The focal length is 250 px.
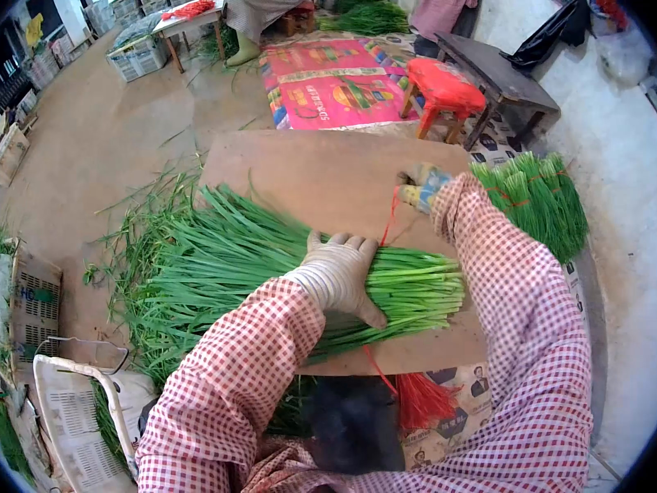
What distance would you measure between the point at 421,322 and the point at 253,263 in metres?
0.270

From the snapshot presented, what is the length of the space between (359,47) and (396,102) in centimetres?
62.4

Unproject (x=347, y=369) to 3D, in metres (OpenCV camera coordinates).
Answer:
(0.032, 0.192, 0.361)

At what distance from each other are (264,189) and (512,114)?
1531 mm

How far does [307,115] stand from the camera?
1.039 m

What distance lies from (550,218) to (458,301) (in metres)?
0.897

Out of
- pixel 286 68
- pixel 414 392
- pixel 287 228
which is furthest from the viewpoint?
pixel 286 68

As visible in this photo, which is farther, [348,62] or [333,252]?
[348,62]

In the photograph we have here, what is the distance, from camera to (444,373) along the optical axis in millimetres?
714

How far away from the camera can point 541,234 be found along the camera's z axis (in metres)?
0.764

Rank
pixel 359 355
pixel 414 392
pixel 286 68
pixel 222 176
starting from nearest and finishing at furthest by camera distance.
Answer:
pixel 359 355 → pixel 222 176 → pixel 414 392 → pixel 286 68

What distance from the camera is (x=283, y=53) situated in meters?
1.243

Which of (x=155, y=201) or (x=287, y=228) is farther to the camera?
(x=155, y=201)

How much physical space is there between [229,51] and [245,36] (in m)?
0.250

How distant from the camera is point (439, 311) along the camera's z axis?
1.104ft

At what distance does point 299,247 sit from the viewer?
38.6cm

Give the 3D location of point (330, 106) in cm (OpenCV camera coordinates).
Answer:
(1.6, -66.7, 107.1)

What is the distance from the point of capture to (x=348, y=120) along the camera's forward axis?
103.3 centimetres

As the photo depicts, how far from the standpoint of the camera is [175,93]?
3.736ft

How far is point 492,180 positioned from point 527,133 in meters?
0.711

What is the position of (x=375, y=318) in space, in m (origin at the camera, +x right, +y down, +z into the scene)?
(0.062, 0.095, 0.321)

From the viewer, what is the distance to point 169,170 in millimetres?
941

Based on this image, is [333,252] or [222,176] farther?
[222,176]
